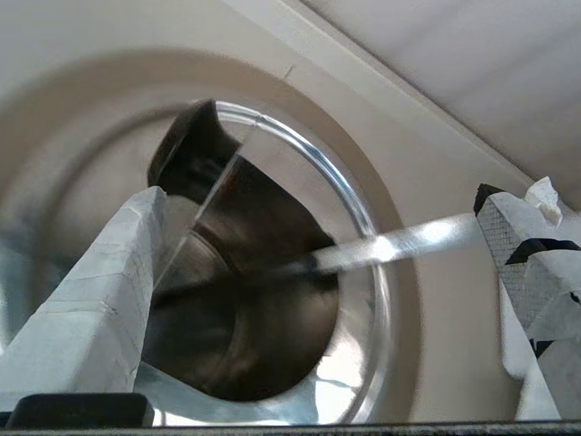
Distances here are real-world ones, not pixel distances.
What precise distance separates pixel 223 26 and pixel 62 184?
0.513 feet

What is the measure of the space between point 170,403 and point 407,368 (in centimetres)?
18.3

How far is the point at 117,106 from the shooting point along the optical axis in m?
0.21

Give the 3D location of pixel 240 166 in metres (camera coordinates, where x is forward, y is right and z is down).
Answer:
(0.254, -0.032, -0.034)

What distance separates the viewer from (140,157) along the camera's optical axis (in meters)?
0.22

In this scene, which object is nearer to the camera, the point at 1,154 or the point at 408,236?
the point at 1,154

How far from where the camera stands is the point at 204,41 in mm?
260

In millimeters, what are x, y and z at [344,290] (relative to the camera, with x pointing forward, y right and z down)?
(280, 39, 52)

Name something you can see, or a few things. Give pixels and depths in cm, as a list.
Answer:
- slanted metal strip (389,248): 31.5 cm

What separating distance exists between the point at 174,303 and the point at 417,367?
200 millimetres

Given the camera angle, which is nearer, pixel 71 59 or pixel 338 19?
pixel 71 59

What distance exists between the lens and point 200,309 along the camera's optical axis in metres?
0.22

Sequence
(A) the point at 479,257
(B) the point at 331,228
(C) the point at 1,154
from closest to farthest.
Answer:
(C) the point at 1,154
(B) the point at 331,228
(A) the point at 479,257

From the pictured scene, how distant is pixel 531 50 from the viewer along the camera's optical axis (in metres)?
0.31

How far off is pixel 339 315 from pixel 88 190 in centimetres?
17.5

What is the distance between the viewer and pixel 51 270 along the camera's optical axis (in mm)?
182

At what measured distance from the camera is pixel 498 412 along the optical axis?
1.152ft

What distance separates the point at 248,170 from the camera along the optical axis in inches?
10.10
